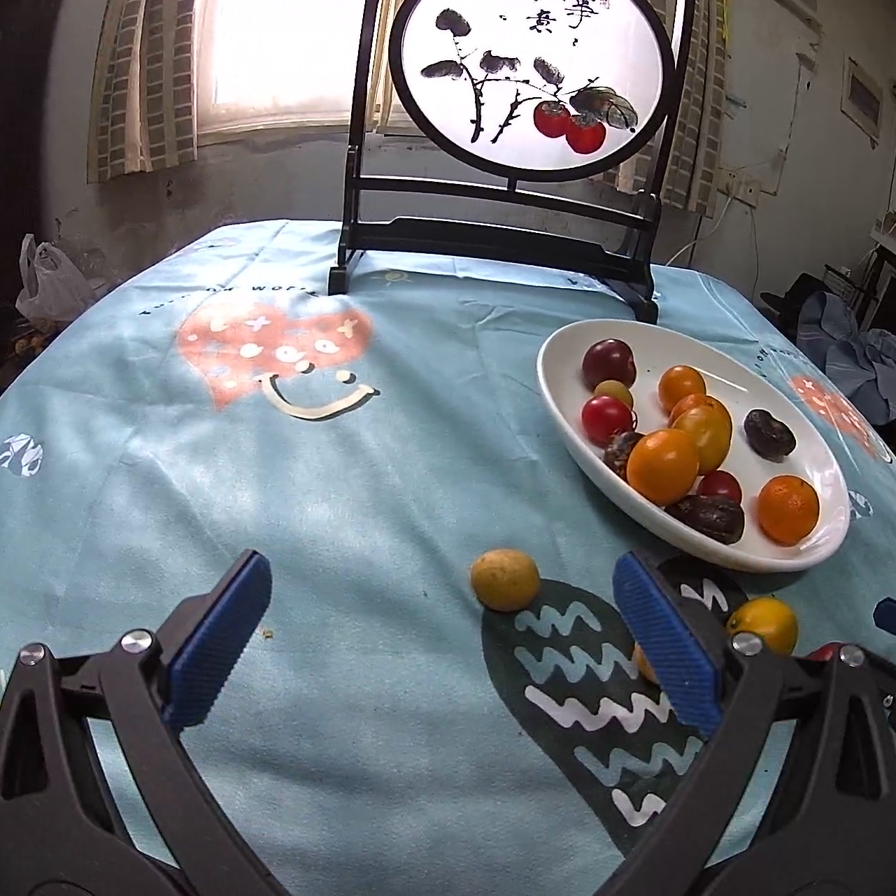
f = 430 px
- sensor-to-yellowish fruit distance: 6.3 in
- the yellowish fruit grasp width: 1.1 in
